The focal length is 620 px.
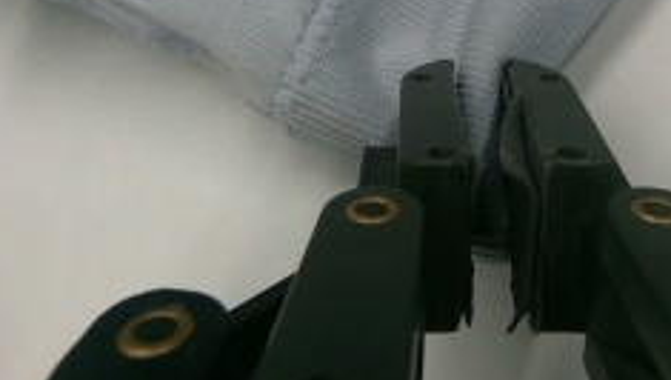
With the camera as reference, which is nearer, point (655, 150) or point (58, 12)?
point (655, 150)

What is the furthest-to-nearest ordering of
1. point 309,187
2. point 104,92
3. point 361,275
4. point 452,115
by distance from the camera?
point 104,92 → point 309,187 → point 452,115 → point 361,275

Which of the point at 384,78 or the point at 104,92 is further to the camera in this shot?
the point at 104,92

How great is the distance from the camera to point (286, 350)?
2.28 inches

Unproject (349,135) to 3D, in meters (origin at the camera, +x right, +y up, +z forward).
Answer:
(0.003, 0.009, 0.105)

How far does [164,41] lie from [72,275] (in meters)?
0.050

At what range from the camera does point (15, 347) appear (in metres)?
0.134

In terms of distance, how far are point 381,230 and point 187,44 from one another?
6.6cm

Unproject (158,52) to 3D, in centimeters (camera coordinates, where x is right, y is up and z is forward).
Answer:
(-3.9, 3.1, 14.4)

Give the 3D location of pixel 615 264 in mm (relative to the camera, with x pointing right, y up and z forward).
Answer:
(32, -9, 67)

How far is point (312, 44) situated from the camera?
0.104 metres

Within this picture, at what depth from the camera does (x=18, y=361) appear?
0.434 ft

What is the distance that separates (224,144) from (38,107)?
1.89 inches

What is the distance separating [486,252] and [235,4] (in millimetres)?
59

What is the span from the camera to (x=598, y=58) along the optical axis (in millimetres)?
104

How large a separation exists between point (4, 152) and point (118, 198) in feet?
0.107

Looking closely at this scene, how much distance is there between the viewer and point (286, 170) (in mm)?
125

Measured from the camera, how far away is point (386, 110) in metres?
0.104

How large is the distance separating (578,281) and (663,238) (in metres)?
0.017

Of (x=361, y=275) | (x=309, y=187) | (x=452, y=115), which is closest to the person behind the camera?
(x=361, y=275)

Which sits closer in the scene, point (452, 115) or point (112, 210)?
point (452, 115)

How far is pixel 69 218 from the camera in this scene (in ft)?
0.454

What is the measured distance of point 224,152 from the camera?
131 mm
